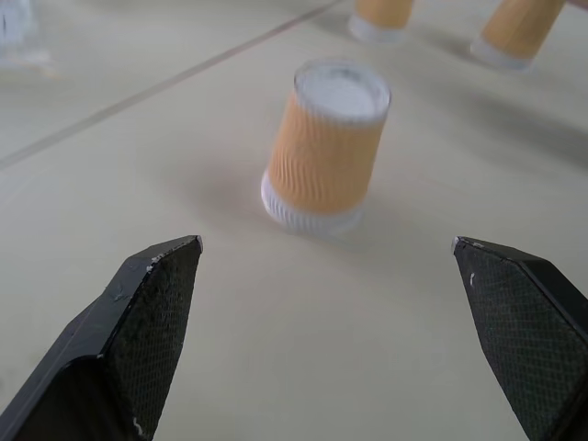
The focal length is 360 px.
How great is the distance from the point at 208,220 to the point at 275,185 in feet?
0.161

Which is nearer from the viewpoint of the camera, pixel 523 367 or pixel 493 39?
pixel 523 367

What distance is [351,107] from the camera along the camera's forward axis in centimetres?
19.2

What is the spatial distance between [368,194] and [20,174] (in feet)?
0.777

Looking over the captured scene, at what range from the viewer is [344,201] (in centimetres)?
23.1

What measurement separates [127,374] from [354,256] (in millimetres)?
182

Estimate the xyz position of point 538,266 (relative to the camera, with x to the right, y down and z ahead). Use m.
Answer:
(0.049, 0.009, 0.072)

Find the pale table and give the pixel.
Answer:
[276, 368]

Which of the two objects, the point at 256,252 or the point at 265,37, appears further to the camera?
the point at 265,37

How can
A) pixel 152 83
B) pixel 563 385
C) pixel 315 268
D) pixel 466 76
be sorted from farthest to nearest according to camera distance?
1. pixel 466 76
2. pixel 152 83
3. pixel 315 268
4. pixel 563 385

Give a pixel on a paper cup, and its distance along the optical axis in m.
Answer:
(322, 148), 0.197 m

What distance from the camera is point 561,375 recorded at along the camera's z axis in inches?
2.41

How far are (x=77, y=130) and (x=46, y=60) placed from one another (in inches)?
3.74

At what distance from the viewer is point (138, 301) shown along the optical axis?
0.065 meters

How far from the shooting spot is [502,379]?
0.078m

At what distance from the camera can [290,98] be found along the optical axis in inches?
7.43

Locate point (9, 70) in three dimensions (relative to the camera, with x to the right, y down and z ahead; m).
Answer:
(-0.231, -0.123, 0.290)

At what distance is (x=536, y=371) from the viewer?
0.067 metres

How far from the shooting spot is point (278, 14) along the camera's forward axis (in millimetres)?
411
